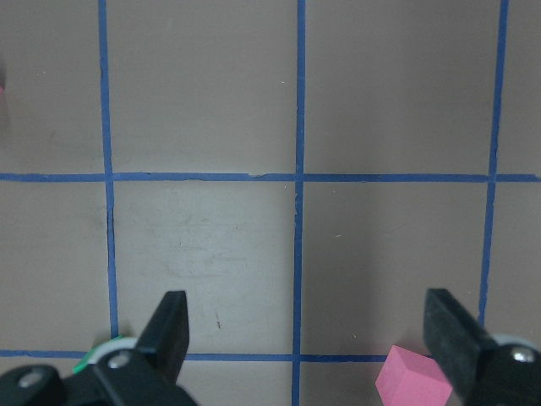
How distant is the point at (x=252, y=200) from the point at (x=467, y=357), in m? 0.396
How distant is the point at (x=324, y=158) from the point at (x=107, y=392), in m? 0.423
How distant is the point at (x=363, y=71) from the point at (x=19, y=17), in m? 0.418
